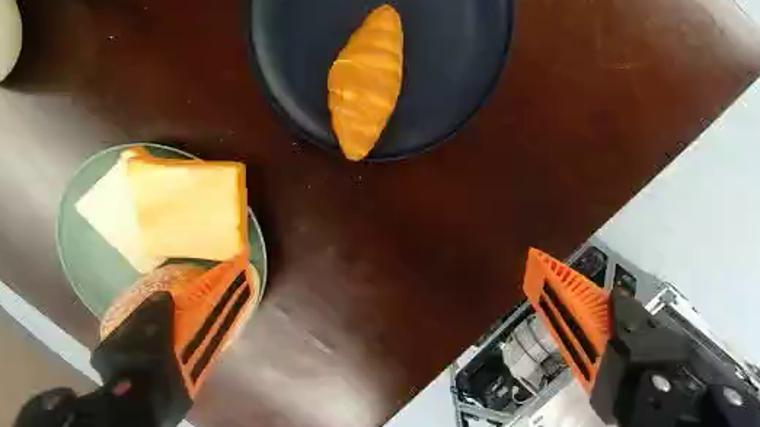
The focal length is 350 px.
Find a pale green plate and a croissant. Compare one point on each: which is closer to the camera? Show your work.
Pale green plate: at (98, 271), depth ≈ 42.2 cm
Croissant: at (366, 73), depth ≈ 31.0 cm
Depths: 31.0 < 42.2
Answer: croissant
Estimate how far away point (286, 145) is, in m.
0.380
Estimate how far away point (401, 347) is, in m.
0.428
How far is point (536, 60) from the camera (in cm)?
34.1
